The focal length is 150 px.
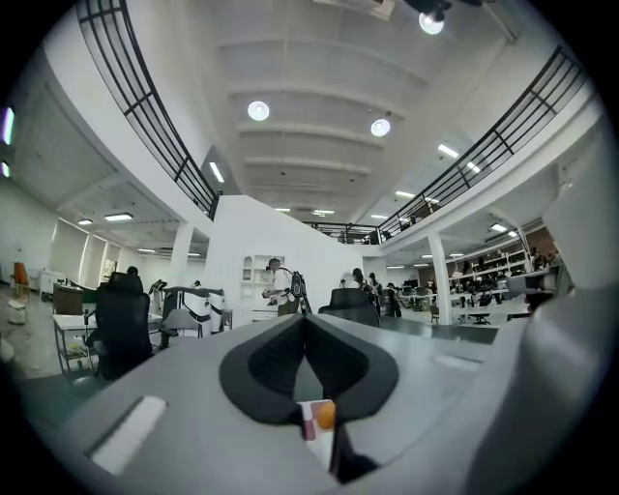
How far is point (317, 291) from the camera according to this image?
10.979 ft

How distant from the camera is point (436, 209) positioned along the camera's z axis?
3.557 meters

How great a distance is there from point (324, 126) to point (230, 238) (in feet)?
16.283

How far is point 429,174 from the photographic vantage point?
512.1 cm

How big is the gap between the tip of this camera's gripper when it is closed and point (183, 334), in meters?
2.669

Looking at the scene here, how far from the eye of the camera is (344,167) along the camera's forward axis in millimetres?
6138

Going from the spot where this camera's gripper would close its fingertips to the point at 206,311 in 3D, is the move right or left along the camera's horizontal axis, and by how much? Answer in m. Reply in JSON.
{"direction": "left", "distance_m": 1.684}

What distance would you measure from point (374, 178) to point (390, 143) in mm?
2024

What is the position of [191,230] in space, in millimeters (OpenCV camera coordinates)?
(-2543, -346, 2777)

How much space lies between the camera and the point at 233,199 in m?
3.956

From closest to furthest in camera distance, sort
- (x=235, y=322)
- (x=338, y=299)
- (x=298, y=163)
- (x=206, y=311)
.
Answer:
(x=338, y=299) < (x=206, y=311) < (x=235, y=322) < (x=298, y=163)

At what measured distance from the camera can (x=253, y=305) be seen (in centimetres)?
305.4

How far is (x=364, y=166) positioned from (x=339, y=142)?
1742mm

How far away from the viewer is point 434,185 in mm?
3380

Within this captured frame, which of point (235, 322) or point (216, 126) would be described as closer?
point (235, 322)

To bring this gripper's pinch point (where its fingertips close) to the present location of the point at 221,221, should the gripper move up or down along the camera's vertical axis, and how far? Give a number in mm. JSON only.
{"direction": "up", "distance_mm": 724}

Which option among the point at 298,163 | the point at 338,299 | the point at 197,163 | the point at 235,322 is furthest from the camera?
the point at 298,163

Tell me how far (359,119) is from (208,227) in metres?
6.008

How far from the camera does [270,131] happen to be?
176.22 inches

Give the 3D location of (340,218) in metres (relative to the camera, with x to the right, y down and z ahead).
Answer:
(2.347, -1.825, 9.577)

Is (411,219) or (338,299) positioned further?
(411,219)

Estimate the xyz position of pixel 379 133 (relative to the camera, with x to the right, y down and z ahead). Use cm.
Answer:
(203.4, -310.7, 320.0)

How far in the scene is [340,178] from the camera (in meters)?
6.793

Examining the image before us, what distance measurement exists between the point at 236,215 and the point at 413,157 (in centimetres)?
689.8

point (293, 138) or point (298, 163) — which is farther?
point (298, 163)

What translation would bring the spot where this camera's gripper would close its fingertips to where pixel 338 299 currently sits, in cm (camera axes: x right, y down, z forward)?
(26.5, 40.1, 108.0)

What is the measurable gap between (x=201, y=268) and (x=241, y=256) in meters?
3.600
